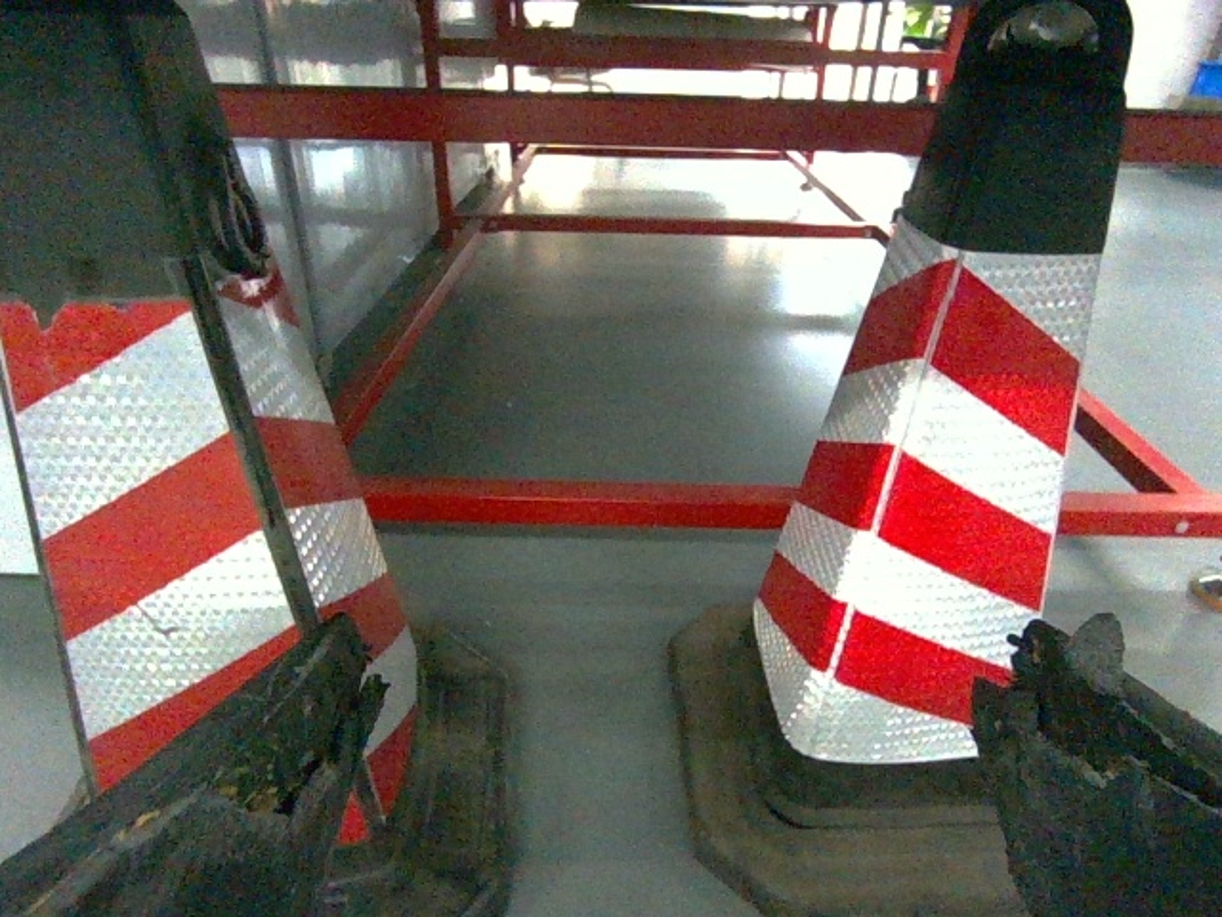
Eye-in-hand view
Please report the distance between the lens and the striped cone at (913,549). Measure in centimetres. approximately 55.7 centimetres
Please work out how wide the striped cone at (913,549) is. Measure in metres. approximately 0.186 metres
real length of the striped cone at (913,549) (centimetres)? approximately 40.9 centimetres
